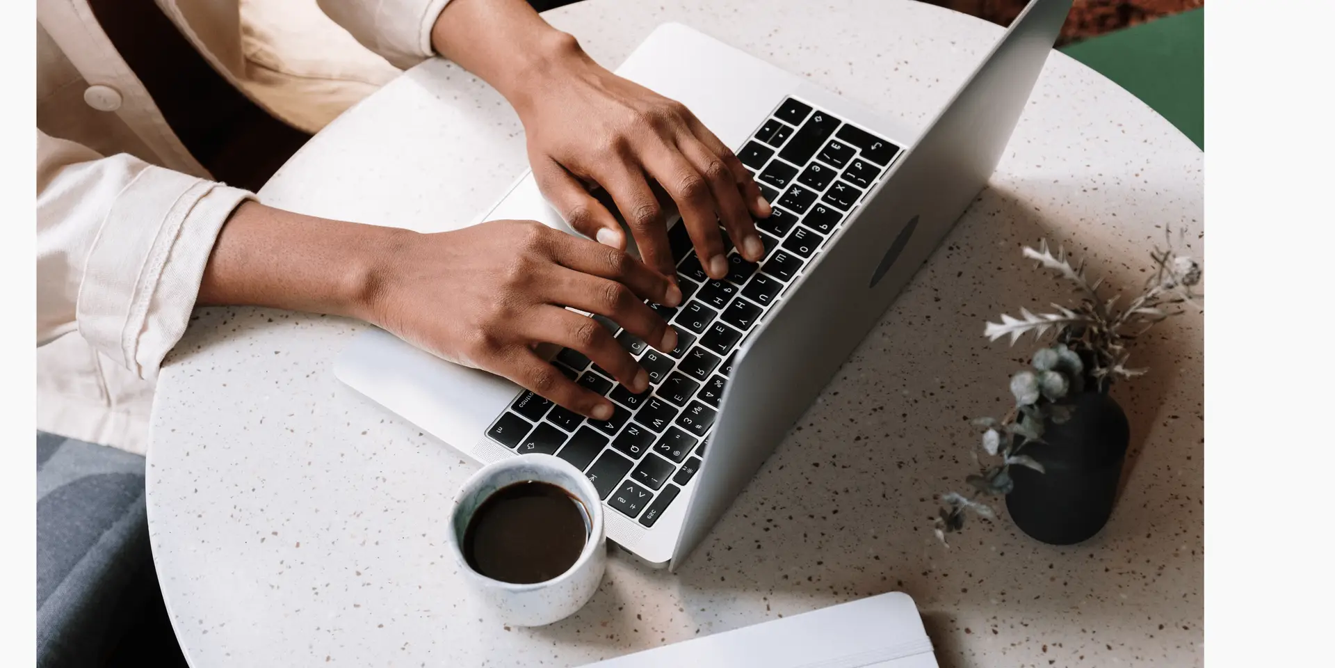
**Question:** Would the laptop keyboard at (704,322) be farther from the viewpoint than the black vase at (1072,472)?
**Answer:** yes

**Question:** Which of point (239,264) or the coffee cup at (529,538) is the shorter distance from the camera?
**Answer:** coffee cup at (529,538)

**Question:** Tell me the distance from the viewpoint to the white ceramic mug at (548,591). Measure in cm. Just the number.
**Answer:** 66.6

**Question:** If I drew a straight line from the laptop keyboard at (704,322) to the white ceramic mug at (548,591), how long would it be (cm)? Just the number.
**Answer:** 21.4

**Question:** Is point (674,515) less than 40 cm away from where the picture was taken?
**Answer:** no

